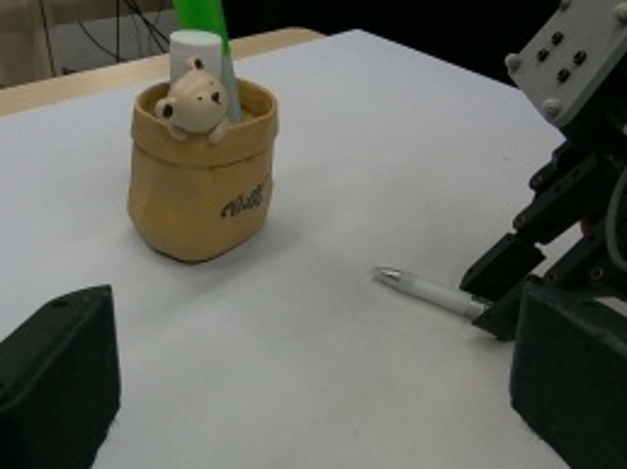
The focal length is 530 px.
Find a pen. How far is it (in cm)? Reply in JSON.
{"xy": [404, 283], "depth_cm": 29.0}
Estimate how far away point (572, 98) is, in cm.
19.4
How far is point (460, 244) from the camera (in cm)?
33.5
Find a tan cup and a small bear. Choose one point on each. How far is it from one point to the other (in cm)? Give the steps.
Tan cup: at (200, 185), depth ≈ 26.5 cm
Small bear: at (193, 105), depth ≈ 23.0 cm
Gap in the image plane ≈ 2.9 cm
Depth gap = 26.5 − 23.0 = 3.5 cm
Total distance = √(gap in the image plane² + depth gap²) = √(2.9² + 3.5²) = 4.5 cm
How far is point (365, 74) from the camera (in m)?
0.55
